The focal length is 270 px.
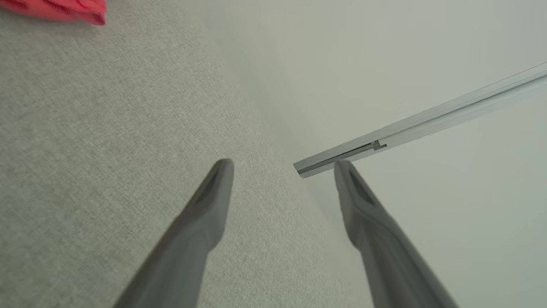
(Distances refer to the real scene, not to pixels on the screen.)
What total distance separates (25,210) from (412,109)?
708 millimetres

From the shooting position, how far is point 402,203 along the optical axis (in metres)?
0.778

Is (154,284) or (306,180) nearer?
(154,284)

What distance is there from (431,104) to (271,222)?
1.792ft

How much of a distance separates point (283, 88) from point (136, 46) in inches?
19.00

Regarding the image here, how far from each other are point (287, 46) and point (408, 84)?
305 mm

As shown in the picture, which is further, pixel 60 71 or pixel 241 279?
pixel 241 279

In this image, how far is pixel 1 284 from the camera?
0.374 feet

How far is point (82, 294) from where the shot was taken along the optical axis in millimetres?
137

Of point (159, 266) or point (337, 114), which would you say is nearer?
point (159, 266)

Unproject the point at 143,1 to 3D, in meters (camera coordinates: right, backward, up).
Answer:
(-0.129, -0.266, 0.151)

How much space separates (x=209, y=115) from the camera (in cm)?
28.4

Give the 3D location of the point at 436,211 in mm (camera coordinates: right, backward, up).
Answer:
(488, -764, -174)

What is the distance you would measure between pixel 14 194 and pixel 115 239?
5.3 cm

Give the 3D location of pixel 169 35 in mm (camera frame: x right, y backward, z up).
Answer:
(-109, -281, 124)

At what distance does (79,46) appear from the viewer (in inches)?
7.24

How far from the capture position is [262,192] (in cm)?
31.4

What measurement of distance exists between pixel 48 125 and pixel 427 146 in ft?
2.483

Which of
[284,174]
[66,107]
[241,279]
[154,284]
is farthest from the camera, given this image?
[284,174]

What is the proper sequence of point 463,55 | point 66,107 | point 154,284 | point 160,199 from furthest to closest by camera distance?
point 463,55 > point 160,199 > point 66,107 > point 154,284

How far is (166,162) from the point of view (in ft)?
0.689

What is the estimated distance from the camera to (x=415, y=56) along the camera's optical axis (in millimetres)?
583

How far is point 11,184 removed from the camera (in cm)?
12.9
